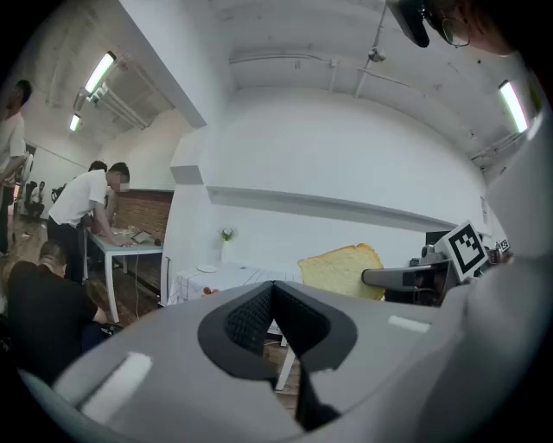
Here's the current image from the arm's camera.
[request] Which is nearer in depth, the surface at (313, 234) or the surface at (251, 280)?
[reply] the surface at (251, 280)
[request] Distance of the surface at (241, 130) from the lens? A rough figure will do.
[reply] 4ft
[request] For my depth test, please say which of the surface at (283, 251) and the surface at (335, 288) is the farther object.
[reply] the surface at (283, 251)
[request] What depth would a depth sensor at the camera report for the surface at (172, 176)? A rough figure will do.
[reply] 4ft
[request] Need depth of the surface at (163, 168) from the camera. A rough figure will do.
[reply] 5ft
